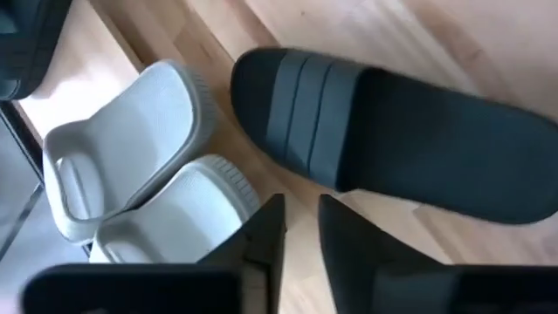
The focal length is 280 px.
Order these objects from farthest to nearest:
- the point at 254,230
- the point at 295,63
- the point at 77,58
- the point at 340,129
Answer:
the point at 77,58, the point at 295,63, the point at 340,129, the point at 254,230

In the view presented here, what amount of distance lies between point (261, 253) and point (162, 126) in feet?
0.66

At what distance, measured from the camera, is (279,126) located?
20.9 cm

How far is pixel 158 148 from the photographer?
0.24 metres

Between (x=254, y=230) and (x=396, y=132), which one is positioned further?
(x=396, y=132)

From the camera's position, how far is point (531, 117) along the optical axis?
0.16 metres

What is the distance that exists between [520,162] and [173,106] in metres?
0.24

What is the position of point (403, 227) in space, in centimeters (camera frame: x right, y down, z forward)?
(10.4, 5.9, 23.4)

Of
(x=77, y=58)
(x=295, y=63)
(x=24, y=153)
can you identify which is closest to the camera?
(x=295, y=63)

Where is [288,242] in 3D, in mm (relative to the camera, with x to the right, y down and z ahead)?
(10, 87, 287)

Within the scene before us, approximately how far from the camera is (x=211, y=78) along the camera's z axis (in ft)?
0.95

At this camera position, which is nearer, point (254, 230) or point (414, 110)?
point (254, 230)

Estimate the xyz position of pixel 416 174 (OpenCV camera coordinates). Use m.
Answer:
(0.097, 0.013, 0.199)

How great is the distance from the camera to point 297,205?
0.27 meters

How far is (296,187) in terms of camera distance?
271mm

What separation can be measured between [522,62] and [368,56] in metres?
0.10

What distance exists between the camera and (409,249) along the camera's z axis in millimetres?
63

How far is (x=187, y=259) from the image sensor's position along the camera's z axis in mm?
241

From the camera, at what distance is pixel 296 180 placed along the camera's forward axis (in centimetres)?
26.9

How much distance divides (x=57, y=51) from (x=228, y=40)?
20.9 cm

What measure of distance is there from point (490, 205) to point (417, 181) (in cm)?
4.6

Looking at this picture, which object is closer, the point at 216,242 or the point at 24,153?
the point at 216,242

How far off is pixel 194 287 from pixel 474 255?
0.25 m
